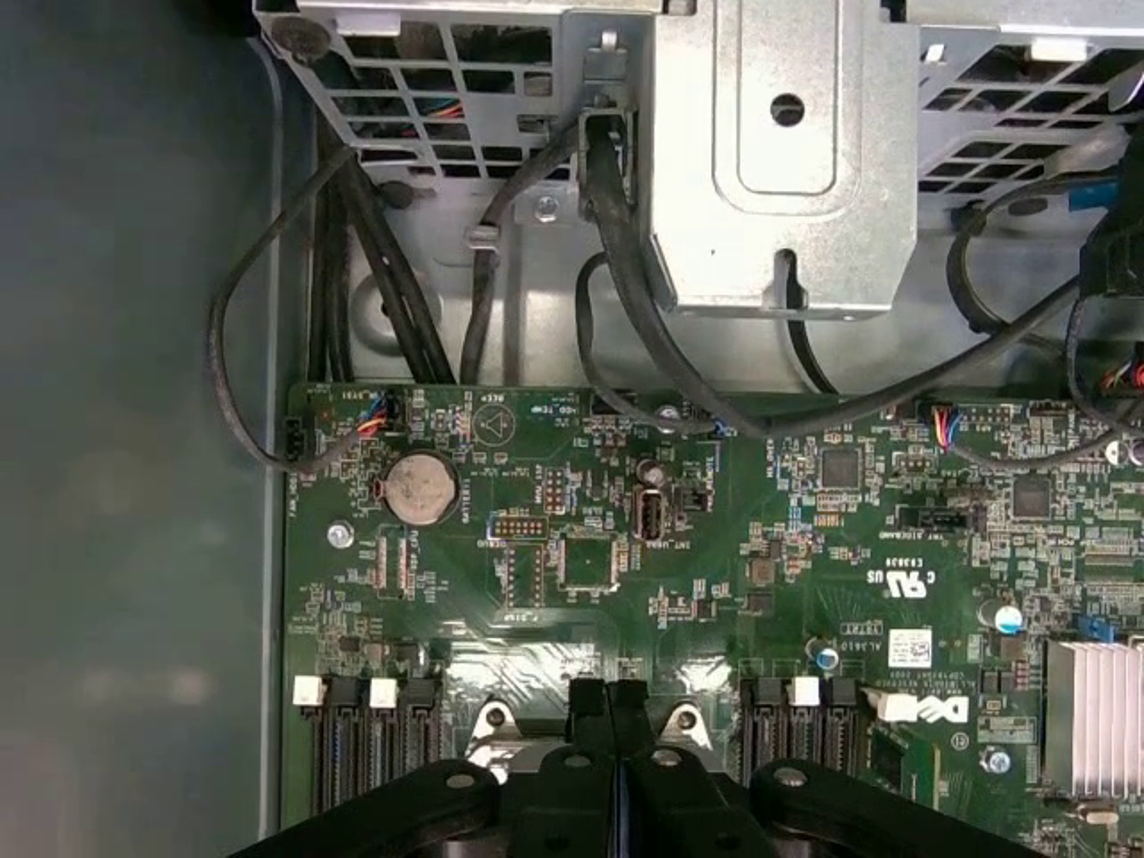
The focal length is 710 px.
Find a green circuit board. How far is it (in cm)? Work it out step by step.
Position in the image: (605, 546)
Edges: (285, 600), (1130, 635)
Size in the image = √((1130 − 285)² + (635 − 600)²) = 846 px
Real size ≈ 25.0 cm
Distance = focal length × real size ÷ size in the image = 710 × 25.0 ÷ 846 = 21.0 cm
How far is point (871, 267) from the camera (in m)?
0.13
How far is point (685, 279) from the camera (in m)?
0.13
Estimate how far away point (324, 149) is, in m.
0.20
